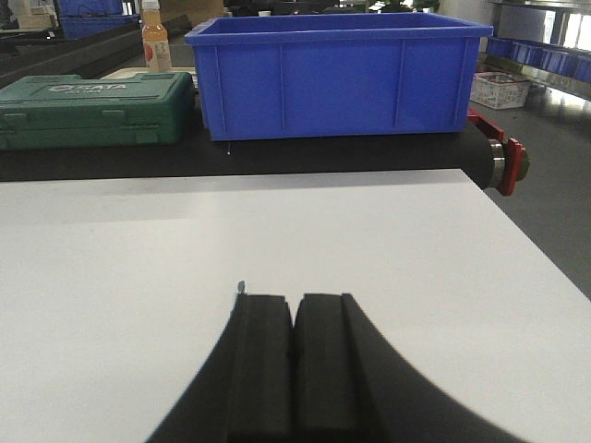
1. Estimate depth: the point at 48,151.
Approximately 76.6 centimeters.
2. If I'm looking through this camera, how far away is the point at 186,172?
Approximately 75.1 centimeters.
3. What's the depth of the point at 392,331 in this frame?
Approximately 40.8 centimeters.
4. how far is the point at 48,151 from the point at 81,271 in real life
Approximately 35.2 centimeters.
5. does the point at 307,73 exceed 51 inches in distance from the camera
No.
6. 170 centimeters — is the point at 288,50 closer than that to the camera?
Yes.
